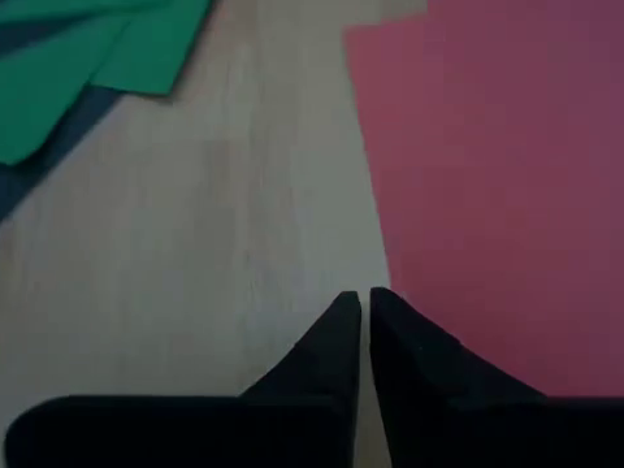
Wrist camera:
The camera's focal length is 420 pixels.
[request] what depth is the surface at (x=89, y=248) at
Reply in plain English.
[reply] From the lens, the surface at (x=89, y=248) is about 0.137 metres away.
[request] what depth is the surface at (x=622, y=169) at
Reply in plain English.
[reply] From the lens, the surface at (x=622, y=169) is about 0.124 metres away.
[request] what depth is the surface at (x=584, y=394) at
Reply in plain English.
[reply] From the lens, the surface at (x=584, y=394) is about 0.109 metres away.
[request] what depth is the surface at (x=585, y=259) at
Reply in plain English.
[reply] From the lens, the surface at (x=585, y=259) is about 0.118 metres away.
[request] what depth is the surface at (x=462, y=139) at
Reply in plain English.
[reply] From the lens, the surface at (x=462, y=139) is about 0.133 metres away.
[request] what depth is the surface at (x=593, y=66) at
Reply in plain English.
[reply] From the lens, the surface at (x=593, y=66) is about 0.135 metres away.
